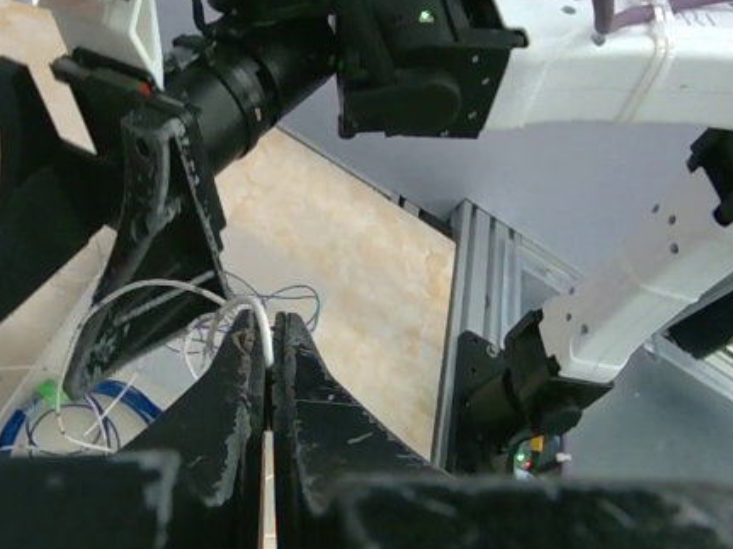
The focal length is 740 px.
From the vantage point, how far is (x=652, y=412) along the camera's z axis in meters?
0.920

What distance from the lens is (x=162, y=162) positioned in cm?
25.8

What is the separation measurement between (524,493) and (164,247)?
275 millimetres

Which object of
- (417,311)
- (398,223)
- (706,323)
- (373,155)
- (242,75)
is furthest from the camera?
(706,323)

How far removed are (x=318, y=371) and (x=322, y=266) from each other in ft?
2.073

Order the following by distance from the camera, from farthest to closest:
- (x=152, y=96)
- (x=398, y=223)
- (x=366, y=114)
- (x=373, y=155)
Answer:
(x=373, y=155), (x=398, y=223), (x=366, y=114), (x=152, y=96)

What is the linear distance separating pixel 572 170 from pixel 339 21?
24.43 inches

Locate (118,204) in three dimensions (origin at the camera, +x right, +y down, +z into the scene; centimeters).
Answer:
(-12.0, -3.4, 34.3)

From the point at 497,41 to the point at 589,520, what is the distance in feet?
1.102

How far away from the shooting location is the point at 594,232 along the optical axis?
955 millimetres

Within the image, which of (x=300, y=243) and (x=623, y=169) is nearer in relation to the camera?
(x=300, y=243)

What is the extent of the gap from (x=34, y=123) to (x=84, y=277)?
11.25 inches

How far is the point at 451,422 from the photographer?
0.716 metres

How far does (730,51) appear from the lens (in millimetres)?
375

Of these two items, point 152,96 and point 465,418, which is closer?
point 152,96

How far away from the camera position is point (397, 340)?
74.2 centimetres

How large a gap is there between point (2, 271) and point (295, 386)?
26.6 cm

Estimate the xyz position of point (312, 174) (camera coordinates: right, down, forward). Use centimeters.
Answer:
(-6.2, -11.1, 80.9)

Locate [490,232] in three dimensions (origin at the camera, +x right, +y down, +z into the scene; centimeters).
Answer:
(15.2, -5.4, 94.5)

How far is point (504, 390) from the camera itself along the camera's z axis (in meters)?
0.695

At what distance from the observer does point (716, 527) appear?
0.113ft

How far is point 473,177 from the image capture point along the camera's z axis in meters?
0.927

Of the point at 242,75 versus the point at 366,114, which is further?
the point at 366,114
